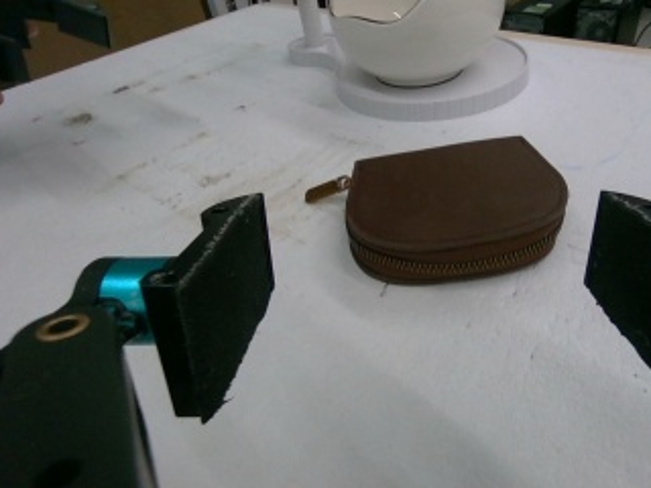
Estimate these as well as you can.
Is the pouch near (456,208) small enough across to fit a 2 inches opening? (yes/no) no
